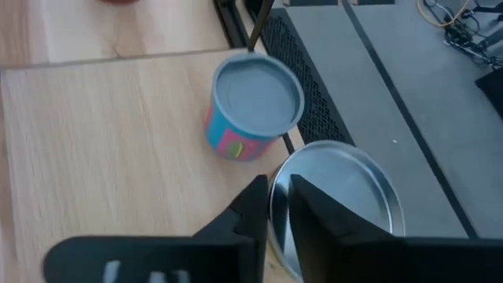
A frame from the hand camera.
width of the blue-and-pink can in scene:
0.055 m.
